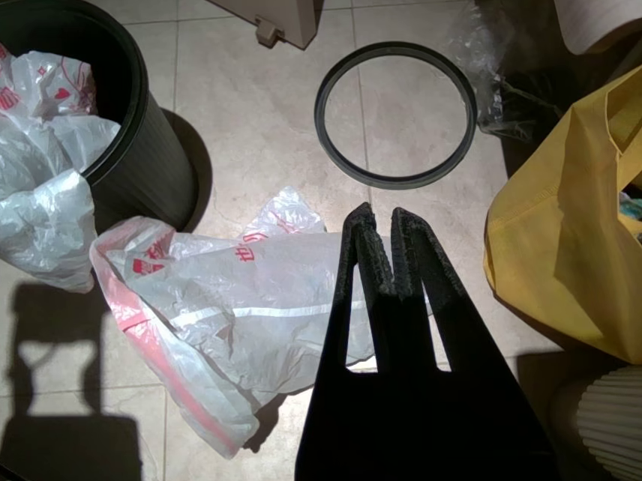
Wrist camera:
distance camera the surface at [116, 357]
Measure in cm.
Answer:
Somewhere near 67.9 cm.
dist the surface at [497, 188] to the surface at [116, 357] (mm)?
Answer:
I get 608 mm.
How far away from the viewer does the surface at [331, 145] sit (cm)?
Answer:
It's about 74.6 cm away.
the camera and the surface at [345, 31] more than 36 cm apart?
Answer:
Yes.
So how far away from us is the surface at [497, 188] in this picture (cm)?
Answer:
It's 72.9 cm away.
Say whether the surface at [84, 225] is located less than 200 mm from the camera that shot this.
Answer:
No.
